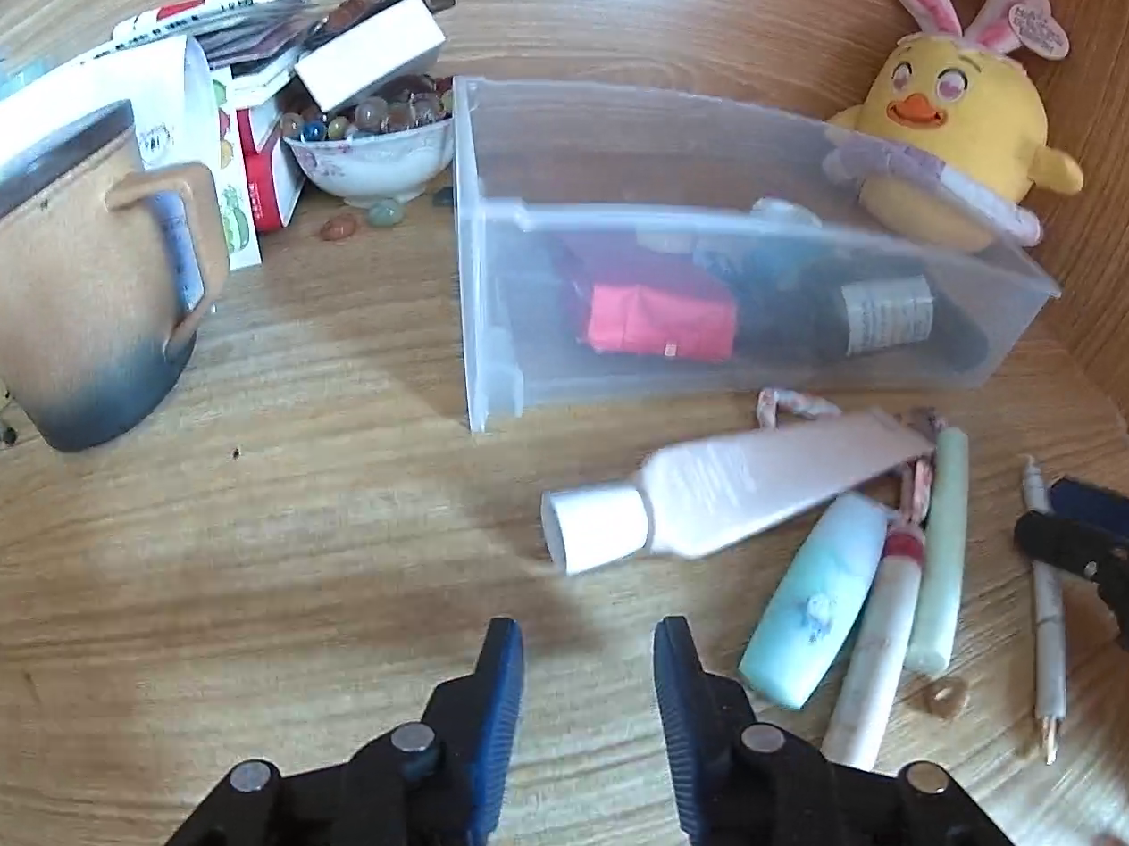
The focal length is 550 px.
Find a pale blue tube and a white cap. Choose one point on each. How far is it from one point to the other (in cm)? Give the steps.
Pale blue tube: at (808, 618), depth ≈ 13.4 cm
White cap: at (590, 526), depth ≈ 13.7 cm
Offset across the image ≈ 6.3 cm
Depth offset = 13.7 - 13.4 = 0.3 cm
Total distance = √(offset across the image² + depth offset²) = √(6.3² + 0.3²) = 6.3 cm
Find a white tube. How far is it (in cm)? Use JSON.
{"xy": [868, 691], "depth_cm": 12.4}
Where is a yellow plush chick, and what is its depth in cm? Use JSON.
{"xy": [948, 95], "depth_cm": 22.7}
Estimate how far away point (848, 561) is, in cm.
14.5
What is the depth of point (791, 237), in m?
0.136
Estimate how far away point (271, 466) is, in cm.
15.8
